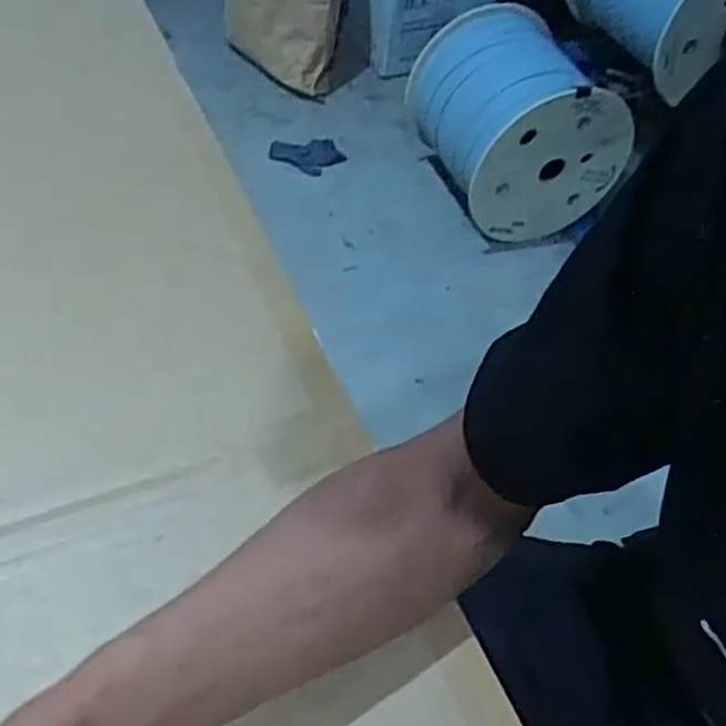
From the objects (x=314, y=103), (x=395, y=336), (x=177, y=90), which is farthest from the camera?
(x=314, y=103)

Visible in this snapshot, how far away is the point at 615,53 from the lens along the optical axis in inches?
89.44

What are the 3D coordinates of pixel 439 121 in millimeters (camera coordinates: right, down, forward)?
(152, -483, 1687)

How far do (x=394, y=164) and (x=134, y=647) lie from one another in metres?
1.612

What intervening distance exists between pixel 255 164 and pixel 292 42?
0.346m

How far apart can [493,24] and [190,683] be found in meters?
1.619

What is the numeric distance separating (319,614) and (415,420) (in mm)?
1046

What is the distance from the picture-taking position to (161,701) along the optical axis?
0.349 meters

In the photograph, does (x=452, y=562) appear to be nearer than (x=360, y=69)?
Yes

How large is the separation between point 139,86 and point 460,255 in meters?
1.072

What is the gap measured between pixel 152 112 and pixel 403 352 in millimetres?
865

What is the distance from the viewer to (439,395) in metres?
1.452

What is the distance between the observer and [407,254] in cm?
170.4

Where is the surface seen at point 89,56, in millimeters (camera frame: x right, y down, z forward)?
(-230, -258, 705)

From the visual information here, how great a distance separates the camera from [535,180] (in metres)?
1.633

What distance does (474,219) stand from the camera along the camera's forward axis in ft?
5.539

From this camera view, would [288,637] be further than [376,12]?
No

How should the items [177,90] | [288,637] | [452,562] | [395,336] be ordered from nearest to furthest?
[288,637] < [452,562] < [177,90] < [395,336]

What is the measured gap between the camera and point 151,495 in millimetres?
492

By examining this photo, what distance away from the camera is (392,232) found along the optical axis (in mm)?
1733

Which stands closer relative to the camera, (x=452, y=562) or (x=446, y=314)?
(x=452, y=562)

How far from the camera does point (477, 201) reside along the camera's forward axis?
1.636 metres

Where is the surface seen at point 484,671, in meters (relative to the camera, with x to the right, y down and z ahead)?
(0.063, 0.160, 0.438)
